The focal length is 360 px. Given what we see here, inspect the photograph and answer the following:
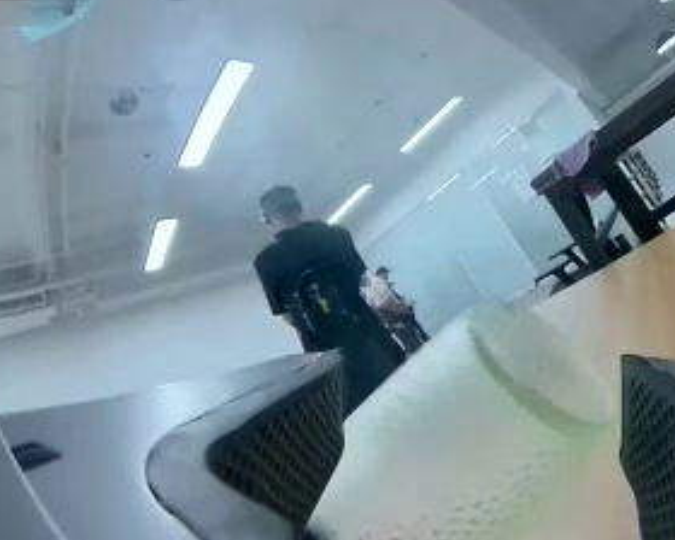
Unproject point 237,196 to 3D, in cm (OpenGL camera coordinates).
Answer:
(-147.3, 101.5, -545.9)

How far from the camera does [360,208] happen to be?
22.186ft

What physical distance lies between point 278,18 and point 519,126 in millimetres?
3859

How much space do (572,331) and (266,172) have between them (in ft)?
16.822

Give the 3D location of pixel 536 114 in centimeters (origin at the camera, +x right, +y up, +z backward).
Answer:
(290.4, 231.9, -454.5)

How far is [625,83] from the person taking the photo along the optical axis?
420.7 centimetres

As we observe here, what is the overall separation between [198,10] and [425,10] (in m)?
2.260

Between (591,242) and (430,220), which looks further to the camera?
(430,220)

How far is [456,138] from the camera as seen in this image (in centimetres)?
567.8

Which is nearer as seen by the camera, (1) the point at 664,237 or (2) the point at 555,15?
(1) the point at 664,237

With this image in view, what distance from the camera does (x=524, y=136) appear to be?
4.736 metres

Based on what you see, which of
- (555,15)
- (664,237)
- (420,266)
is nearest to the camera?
(664,237)

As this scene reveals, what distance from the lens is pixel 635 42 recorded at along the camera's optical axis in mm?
3675

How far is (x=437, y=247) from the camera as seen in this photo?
6064 millimetres

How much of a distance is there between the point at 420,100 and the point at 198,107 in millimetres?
2887

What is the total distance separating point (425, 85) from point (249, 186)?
2.872m

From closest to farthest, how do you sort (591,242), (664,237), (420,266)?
(664,237) < (591,242) < (420,266)

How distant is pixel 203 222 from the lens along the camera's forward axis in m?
5.737

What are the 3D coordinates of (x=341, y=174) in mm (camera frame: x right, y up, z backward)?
(15, 1521, -5911)

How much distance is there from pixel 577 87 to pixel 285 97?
3784 mm

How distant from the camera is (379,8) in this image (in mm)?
3074

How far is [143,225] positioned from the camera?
521.7 cm

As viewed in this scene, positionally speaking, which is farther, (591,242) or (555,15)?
(555,15)
